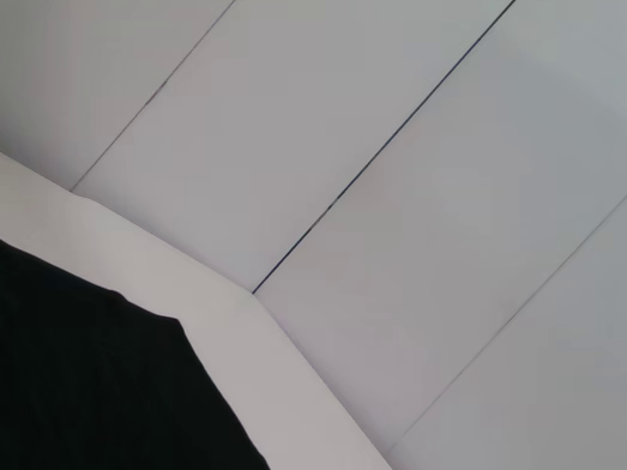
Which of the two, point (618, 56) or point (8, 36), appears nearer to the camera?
point (8, 36)

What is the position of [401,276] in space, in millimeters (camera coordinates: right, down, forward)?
(137, 65, 1141)

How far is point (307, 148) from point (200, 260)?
25.1cm

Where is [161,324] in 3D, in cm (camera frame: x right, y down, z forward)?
(-16.2, 9.5, 78.1)

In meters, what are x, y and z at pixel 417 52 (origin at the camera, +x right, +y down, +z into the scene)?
(0.168, -0.294, 1.177)

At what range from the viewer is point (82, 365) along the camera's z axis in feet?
1.902

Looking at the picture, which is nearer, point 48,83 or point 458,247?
point 48,83

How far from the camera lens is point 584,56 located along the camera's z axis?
109.3cm

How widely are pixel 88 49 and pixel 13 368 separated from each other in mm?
531

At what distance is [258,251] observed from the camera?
1.235 meters

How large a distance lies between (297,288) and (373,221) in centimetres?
17.4

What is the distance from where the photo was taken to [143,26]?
0.940 m

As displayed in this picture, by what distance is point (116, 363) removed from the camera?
628 mm

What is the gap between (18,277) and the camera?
2.059ft

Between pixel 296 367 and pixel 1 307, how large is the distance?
58.5 centimetres

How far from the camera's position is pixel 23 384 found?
49.8 cm

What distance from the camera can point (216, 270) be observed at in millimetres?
1210

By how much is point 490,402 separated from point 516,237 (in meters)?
0.238

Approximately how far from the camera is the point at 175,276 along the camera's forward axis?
3.298ft

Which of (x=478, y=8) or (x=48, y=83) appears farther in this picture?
(x=478, y=8)

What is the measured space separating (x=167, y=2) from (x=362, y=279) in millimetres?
514
